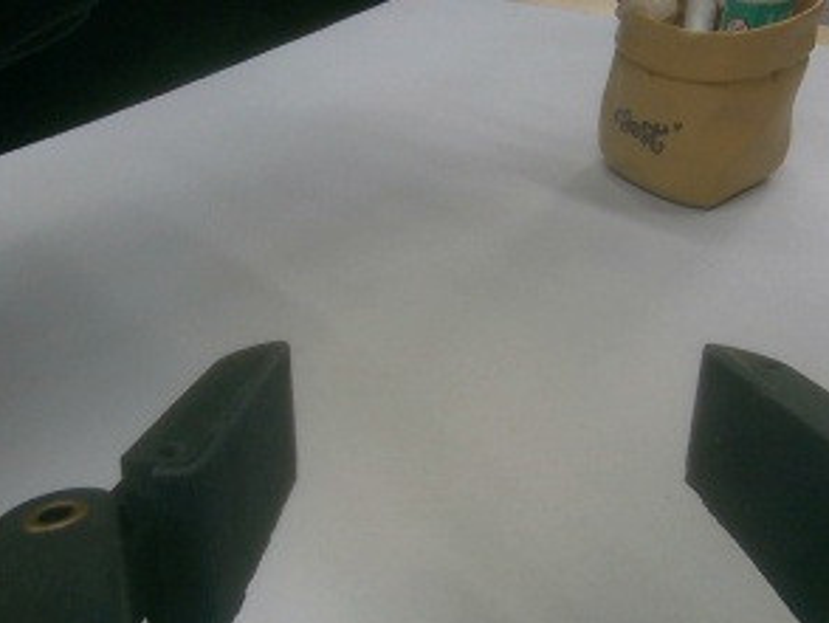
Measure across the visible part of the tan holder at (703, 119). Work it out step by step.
Real size: about 7.6 cm
Edges: (611, 78), (792, 109)
Apparent size = sqrt((792 - 611)^2 + (109 - 78)^2) = 184 px
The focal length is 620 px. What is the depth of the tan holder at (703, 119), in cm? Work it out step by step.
Distance = focal length * real size / apparent size = 620 * 7.6 / 184 = 25.6 cm
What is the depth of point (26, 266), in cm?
31.6
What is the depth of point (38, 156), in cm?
41.7
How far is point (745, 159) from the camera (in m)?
0.261
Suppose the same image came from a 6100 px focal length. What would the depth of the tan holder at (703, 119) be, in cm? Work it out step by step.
Distance = focal length * real size / apparent size = 6100 * 7.6 / 184 = 252.0 cm
